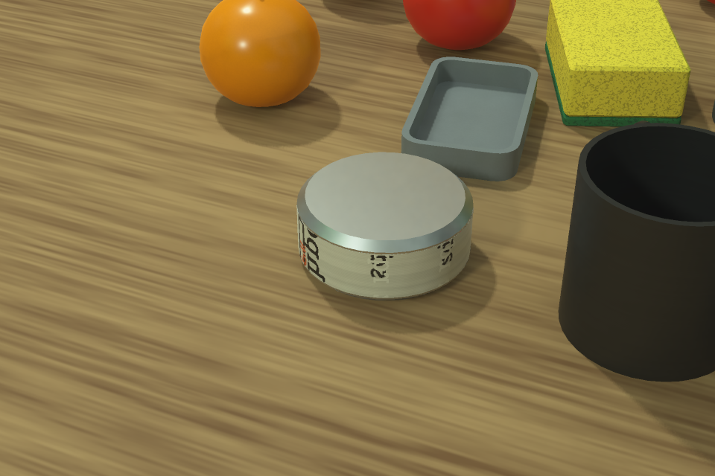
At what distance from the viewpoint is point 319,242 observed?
1.662 ft

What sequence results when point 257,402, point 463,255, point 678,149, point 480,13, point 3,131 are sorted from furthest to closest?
point 480,13, point 3,131, point 463,255, point 678,149, point 257,402

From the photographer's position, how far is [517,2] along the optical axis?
794mm

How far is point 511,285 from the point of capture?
525 mm

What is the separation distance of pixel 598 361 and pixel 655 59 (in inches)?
9.10

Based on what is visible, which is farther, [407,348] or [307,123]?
[307,123]

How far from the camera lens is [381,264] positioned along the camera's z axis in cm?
49.8

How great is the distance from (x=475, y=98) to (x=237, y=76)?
146 mm

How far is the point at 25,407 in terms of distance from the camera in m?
0.458

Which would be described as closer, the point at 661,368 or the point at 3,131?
the point at 661,368

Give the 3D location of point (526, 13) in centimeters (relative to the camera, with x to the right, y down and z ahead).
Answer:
(12.0, -16.0, 78.0)

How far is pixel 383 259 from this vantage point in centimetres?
49.6

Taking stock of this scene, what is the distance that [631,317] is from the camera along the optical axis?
1.493 ft

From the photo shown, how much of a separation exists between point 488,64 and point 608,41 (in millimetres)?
73

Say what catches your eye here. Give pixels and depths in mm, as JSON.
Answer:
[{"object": "sponge", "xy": [615, 62], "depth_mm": 630}, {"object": "tray", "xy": [472, 117], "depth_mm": 651}]

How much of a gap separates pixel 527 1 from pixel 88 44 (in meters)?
0.313

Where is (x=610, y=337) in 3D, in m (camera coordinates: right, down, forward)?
(0.108, 0.042, 0.467)

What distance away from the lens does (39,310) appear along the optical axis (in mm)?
510
